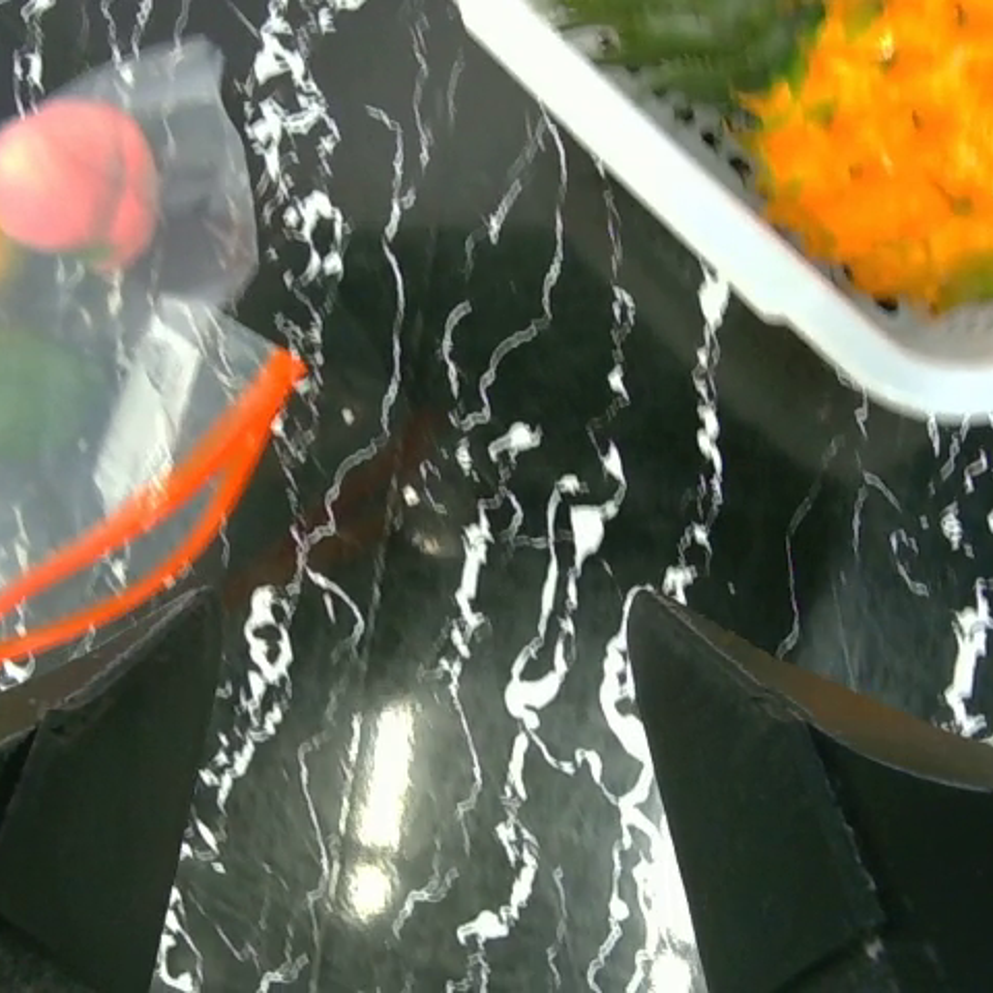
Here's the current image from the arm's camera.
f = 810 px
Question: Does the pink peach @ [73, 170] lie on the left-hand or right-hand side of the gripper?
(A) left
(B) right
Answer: A

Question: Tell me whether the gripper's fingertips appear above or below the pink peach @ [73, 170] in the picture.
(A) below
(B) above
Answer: A

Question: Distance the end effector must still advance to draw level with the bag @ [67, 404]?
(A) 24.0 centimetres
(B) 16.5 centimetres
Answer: A

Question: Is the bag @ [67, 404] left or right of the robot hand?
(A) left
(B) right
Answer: A

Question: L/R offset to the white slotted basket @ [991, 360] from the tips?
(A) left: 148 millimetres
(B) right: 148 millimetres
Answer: B

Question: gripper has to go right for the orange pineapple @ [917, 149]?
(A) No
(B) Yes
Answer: B

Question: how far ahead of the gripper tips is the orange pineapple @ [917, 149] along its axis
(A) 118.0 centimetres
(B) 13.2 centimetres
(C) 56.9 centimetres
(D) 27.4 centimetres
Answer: B

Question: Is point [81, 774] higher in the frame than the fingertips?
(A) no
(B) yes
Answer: A

